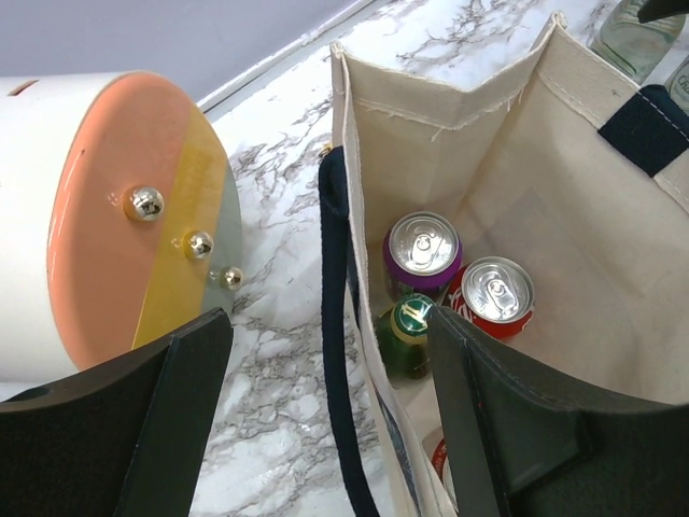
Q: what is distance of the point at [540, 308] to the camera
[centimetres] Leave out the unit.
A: 35.5
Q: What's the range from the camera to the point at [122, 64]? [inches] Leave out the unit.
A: 17.7
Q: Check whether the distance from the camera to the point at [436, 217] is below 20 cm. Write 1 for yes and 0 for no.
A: 0
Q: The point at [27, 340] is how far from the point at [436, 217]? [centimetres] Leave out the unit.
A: 27.9
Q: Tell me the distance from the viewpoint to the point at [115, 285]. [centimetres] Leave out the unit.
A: 24.4
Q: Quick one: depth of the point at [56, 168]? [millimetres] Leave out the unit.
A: 213
